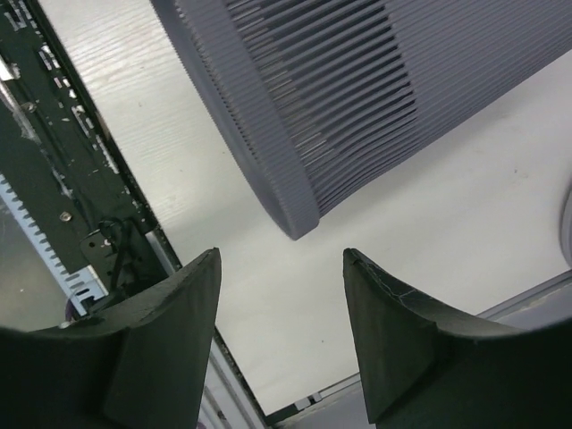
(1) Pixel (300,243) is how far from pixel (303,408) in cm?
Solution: Best guess: 26.5 cm.
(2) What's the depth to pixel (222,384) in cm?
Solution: Close to 48.0 cm.
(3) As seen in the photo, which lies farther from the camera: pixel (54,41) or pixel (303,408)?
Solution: Pixel (303,408) is deeper.
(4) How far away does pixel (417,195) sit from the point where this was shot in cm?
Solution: Around 45.8 cm.
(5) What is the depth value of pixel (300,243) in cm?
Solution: 45.2 cm from the camera.
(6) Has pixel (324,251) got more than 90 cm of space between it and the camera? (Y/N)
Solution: N
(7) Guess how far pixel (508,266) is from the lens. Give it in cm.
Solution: Roughly 50.2 cm from the viewpoint.
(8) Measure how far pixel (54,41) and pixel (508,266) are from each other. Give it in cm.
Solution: About 64.1 cm apart.
